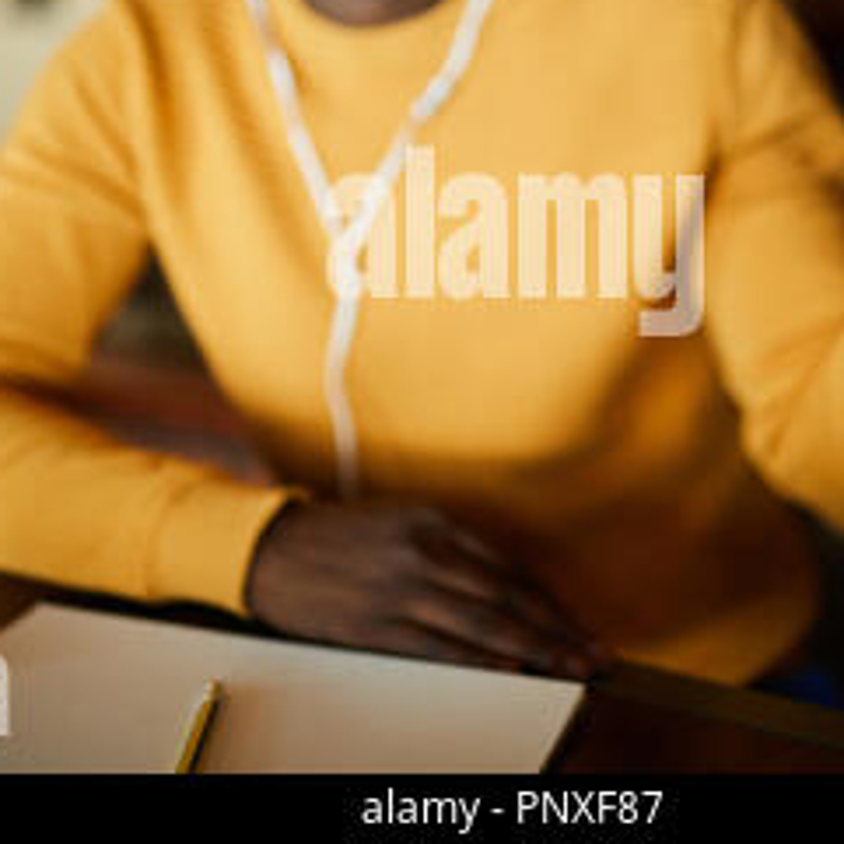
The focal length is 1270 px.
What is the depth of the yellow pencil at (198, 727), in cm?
49.0
